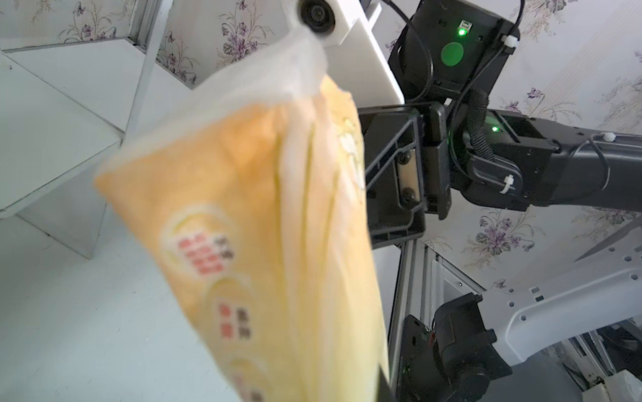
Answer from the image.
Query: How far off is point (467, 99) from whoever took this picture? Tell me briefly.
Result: Along the camera's viewing axis, point (467, 99) is 9.4in out.
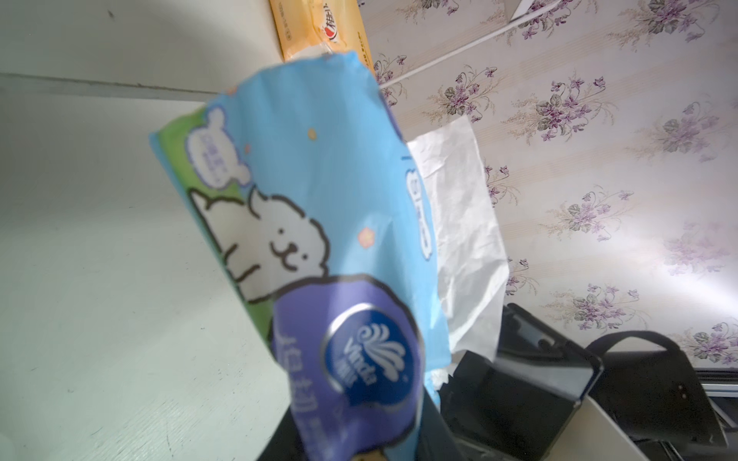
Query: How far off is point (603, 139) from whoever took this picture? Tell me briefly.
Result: Along the camera's viewing axis, point (603, 139) is 22.1in out.
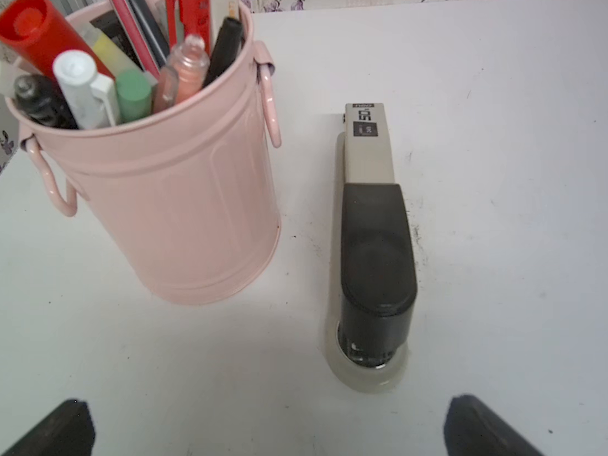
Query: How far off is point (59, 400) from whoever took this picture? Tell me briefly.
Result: Along the camera's viewing axis, point (59, 400) is 6.9in out.
